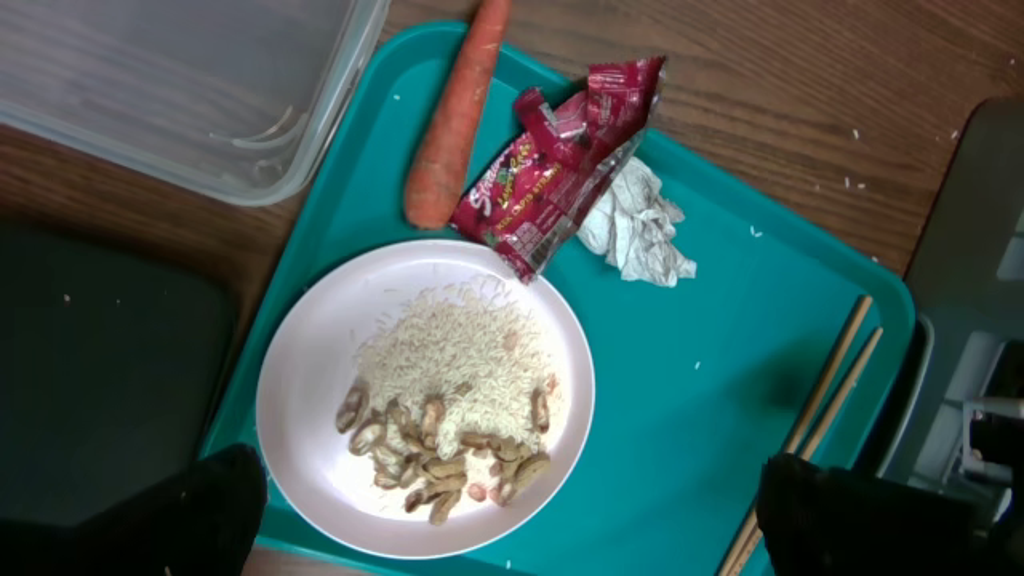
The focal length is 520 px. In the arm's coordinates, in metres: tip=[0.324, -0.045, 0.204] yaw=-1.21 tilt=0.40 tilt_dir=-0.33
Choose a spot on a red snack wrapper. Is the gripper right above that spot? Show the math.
Red snack wrapper: at (520, 213)
Where the gripper would land: (416, 296)
Gap right in the image: about 0.056 m
Gap up in the image: about 0.046 m
Image right, in the arm's axes = (cos(yaw), sin(yaw)) = (cos(-1.21), sin(-1.21)) = (0.353, -0.936)
Image up, in the arm's axes = (-sin(yaw), cos(yaw)) = (0.936, 0.353)
Move = gap right * image right + gap up * image up = 0.056 * (0.353, -0.936) + 0.046 * (0.936, 0.353) = (0.063, -0.036) m
New position = tip + move = (0.324, -0.045) + (0.063, -0.036) = (0.387, -0.081) m
Distance to move = sqrt(0.063^2 + (-0.036)^2) = 0.073 m
Lined up (within 0.02 m)? 0.073 >= 0.02, so no
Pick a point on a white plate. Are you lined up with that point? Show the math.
White plate: at (364, 290)
Where the gripper would land: (416, 296)
Gap right in the image: about -0.028 m
Gap up in the image: about 0.005 m
Image right, in the arm's axes = (cos(yaw), sin(yaw)) = (cos(-1.21), sin(-1.21)) = (0.353, -0.936)
Image up, in the arm's axes = (-sin(yaw), cos(yaw)) = (0.936, 0.353)
Move = gap right * image right + gap up * image up = -0.028 * (0.353, -0.936) + 0.005 * (0.936, 0.353) = (-0.005, 0.028) m
New position = tip + move = (0.324, -0.045) + (-0.005, 0.028) = (0.319, -0.017) m
Distance to move = sqrt((-0.005)^2 + 0.028^2) = 0.028 m
Lined up (within 0.02 m)? 0.028 >= 0.02, so no
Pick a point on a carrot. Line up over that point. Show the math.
Carrot: at (436, 181)
Where the gripper would land: (416, 296)
Gap right in the image: about 0.008 m
Gap up in the image: about 0.062 m
Image right, in the arm's axes = (cos(yaw), sin(yaw)) = (cos(-1.21), sin(-1.21)) = (0.353, -0.936)
Image up, in the arm's axes = (-sin(yaw), cos(yaw)) = (0.936, 0.353)
Move = gap right * image right + gap up * image up = 0.008 * (0.353, -0.936) + 0.062 * (0.936, 0.353) = (0.061, 0.014) m
New position = tip + move = (0.324, -0.045) + (0.061, 0.014) = (0.385, -0.031) m
Distance to move = sqrt(0.061^2 + 0.014^2) = 0.063 m
Lined up before moving (within 0.02 m)? 0.063 >= 0.02, so no
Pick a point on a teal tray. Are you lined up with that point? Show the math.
Teal tray: at (642, 517)
Where the gripper would land: (416, 296)
Gap right in the image: about 0.152 m
Gap up in the image: about -0.161 m
Image right, in the arm's axes = (cos(yaw), sin(yaw)) = (cos(-1.21), sin(-1.21)) = (0.353, -0.936)
Image up, in the arm's axes = (-sin(yaw), cos(yaw)) = (0.936, 0.353)
Move = gap right * image right + gap up * image up = 0.152 * (0.353, -0.936) + (-0.161) * (0.936, 0.353) = (-0.097, -0.199) m
New position = tip + move = (0.324, -0.045) + (-0.097, -0.199) = (0.227, -0.244) m
Distance to move = sqrt((-0.097)^2 + (-0.199)^2) = 0.221 m
Lined up (within 0.02 m)? 0.221 >= 0.02, so no
